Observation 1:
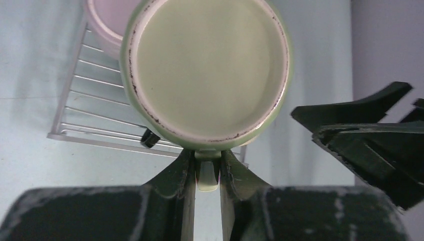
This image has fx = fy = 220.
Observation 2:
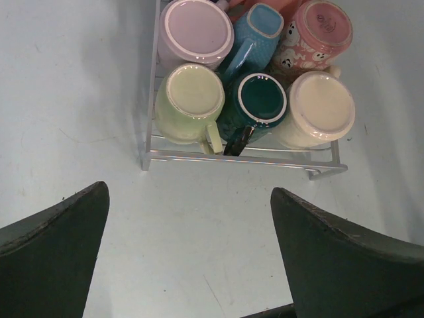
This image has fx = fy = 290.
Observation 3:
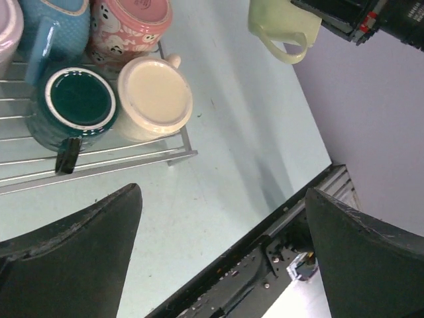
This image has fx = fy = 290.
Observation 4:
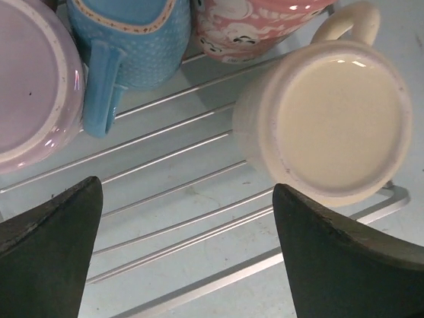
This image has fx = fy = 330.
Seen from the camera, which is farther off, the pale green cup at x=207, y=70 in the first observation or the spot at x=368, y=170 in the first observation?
The spot at x=368, y=170 in the first observation.
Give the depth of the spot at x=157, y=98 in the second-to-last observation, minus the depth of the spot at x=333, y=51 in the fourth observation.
171 millimeters.
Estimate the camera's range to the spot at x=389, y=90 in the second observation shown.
Approx. 616 millimeters.
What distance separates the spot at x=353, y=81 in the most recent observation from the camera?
Approx. 199 millimeters.
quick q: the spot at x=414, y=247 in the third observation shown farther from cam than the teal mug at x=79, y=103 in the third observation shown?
Nope.
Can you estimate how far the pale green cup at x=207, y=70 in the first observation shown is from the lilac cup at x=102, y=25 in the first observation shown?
Approx. 215 millimeters.
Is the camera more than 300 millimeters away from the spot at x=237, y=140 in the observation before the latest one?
Yep.
